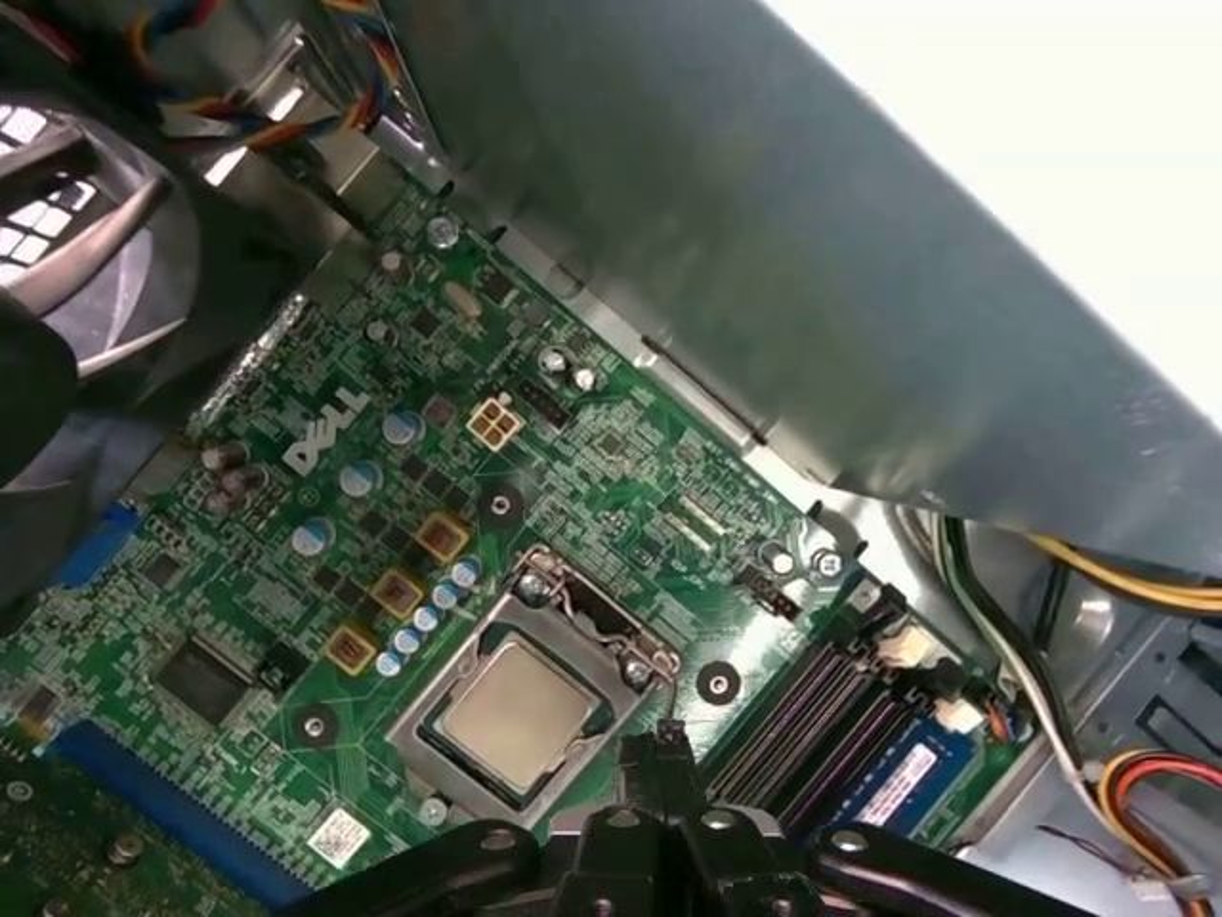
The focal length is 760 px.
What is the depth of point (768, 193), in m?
0.08
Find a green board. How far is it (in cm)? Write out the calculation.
Position in the image: (631, 491)
Endpoints: (244, 834), (635, 371)
Size in the image = √((635 − 244)² + (834 − 371)²) = 606 px
Real size ≈ 15.8 cm
Depth = focal length × real size ÷ size in the image = 760 × 15.8 ÷ 606 = 19.8 cm
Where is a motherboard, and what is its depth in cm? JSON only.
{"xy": [443, 553], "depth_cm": 18.9}
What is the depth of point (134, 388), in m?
0.14
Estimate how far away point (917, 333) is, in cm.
8.3
